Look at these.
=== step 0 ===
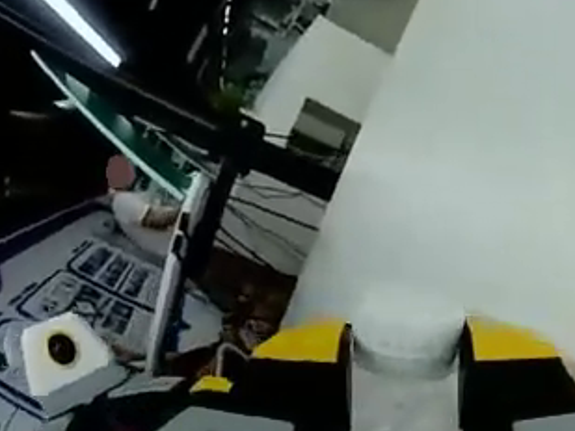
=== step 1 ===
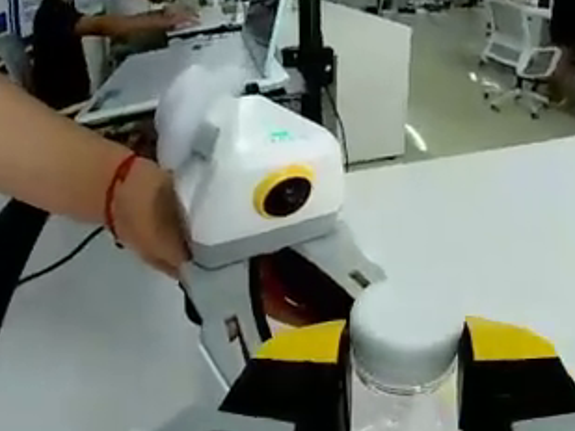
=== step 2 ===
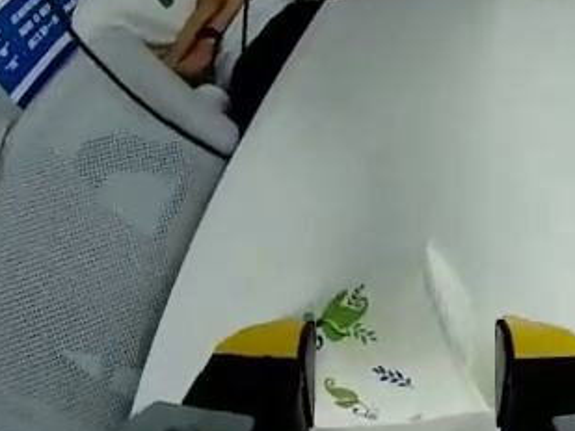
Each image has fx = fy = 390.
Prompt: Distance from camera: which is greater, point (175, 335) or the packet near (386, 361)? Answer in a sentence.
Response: Point (175, 335) is further.

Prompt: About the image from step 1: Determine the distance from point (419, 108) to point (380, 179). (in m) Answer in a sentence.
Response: I get 2.63 m.

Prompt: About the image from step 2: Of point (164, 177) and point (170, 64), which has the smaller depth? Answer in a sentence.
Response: Pretty sure it's point (164, 177).

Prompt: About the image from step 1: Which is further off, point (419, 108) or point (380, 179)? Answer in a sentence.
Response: I'd go with point (419, 108).

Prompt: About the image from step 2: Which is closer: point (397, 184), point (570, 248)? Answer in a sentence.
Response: The nearer one is point (570, 248).

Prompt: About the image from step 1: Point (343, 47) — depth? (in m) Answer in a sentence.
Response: It's about 1.79 m away.

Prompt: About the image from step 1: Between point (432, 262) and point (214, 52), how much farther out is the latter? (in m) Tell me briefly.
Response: Close to 0.21 m.

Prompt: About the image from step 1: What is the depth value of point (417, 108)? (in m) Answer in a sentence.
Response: I'd say 2.87 m.

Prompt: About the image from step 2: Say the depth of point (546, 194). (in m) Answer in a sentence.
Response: It's roughly 0.17 m from the lens.

